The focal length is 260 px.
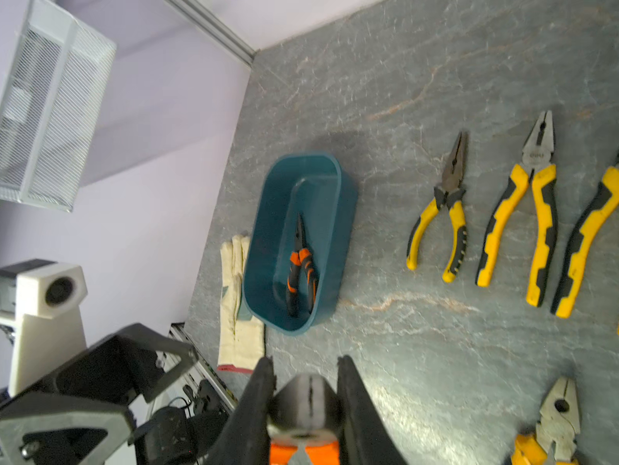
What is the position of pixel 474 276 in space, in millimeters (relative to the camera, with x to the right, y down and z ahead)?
(177, 44, 287)

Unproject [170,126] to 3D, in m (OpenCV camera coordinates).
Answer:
(-0.332, -0.235, 0.604)

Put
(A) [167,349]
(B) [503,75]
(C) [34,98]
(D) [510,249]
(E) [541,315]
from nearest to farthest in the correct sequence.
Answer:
(A) [167,349], (E) [541,315], (D) [510,249], (B) [503,75], (C) [34,98]

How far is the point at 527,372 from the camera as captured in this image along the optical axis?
251 millimetres

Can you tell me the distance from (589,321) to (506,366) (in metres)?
0.075

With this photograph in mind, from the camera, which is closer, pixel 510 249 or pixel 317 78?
pixel 510 249

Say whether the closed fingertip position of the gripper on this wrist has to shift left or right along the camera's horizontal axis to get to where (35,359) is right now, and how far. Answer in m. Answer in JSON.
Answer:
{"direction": "left", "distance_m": 0.178}

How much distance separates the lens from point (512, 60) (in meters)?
0.297

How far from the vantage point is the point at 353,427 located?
0.217 feet

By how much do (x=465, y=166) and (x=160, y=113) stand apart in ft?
2.041

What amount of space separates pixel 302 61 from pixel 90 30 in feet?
1.168

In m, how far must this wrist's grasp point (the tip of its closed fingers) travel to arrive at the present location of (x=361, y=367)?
0.290

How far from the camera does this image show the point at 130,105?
0.543 m

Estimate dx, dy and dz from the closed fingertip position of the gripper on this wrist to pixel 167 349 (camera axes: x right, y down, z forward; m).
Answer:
(-0.113, 0.040, 0.113)

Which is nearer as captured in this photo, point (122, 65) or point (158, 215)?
point (122, 65)

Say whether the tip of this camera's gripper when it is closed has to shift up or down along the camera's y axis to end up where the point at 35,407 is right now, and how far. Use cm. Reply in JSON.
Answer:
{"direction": "down", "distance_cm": 4.7}

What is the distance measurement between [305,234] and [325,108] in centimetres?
21.7

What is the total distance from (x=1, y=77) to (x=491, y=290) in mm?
783

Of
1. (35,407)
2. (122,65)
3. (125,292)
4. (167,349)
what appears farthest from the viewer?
(125,292)

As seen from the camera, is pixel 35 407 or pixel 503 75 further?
pixel 503 75

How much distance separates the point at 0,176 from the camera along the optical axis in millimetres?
410

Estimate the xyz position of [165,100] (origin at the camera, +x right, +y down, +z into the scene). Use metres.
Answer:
(-0.336, -0.285, 0.584)

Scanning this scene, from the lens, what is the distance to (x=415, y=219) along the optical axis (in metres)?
0.337

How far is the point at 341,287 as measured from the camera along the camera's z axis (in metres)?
0.389

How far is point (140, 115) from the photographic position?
0.559 m

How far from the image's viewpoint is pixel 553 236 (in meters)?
0.243

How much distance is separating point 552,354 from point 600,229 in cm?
11.0
